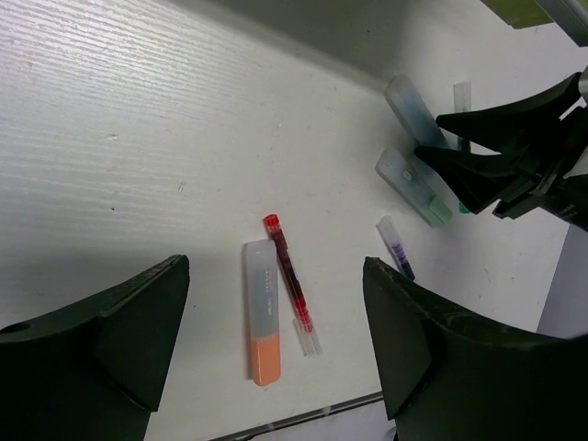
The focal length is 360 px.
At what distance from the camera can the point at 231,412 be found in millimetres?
296

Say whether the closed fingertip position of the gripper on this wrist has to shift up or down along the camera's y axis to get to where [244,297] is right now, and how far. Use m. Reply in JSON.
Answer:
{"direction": "down", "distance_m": 0.039}

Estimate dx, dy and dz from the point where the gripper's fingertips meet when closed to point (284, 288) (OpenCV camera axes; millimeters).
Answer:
(3, 36, 146)

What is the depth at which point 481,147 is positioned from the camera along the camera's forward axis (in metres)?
0.378

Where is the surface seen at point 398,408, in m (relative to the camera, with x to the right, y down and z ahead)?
(0.031, 0.052, 0.100)

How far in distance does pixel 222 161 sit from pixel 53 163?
96 mm

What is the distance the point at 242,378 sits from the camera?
294 mm

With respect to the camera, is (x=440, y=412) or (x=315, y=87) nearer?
(x=440, y=412)

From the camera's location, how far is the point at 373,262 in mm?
135

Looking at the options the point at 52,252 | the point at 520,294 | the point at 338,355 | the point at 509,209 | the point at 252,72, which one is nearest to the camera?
the point at 52,252

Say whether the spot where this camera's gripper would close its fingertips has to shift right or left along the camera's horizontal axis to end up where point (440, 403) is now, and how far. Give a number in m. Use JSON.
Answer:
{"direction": "right", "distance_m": 0.037}

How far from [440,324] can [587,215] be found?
0.827 feet

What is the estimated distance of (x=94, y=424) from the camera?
81mm

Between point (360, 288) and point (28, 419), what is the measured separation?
0.306 m

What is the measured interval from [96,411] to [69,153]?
0.157 m

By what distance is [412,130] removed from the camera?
33.1 centimetres

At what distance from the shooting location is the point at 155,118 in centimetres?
21.2

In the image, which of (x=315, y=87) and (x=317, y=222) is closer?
(x=315, y=87)

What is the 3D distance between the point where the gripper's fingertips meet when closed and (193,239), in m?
0.110

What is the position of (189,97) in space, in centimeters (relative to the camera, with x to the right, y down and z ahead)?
(-6.0, -7.7, 22.0)

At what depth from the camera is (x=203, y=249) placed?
24.9cm

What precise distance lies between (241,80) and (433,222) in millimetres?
248

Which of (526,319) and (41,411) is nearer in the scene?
(41,411)

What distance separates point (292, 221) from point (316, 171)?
4.4cm

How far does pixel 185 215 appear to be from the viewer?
9.29 inches

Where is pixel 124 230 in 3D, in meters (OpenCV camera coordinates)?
(-0.098, 0.004, 0.217)

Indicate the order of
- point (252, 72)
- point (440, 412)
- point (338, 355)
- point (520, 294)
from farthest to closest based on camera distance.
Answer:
point (520, 294) > point (338, 355) > point (252, 72) > point (440, 412)
